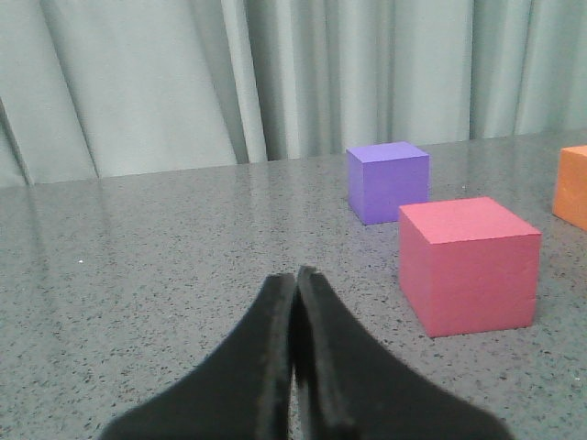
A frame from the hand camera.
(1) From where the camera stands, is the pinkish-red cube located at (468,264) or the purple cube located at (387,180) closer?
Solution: the pinkish-red cube
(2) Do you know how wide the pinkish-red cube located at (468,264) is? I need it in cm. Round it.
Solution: 8 centimetres
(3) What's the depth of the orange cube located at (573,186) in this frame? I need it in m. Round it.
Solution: 0.37 metres
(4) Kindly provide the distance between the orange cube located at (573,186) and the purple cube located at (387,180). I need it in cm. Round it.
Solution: 15 centimetres
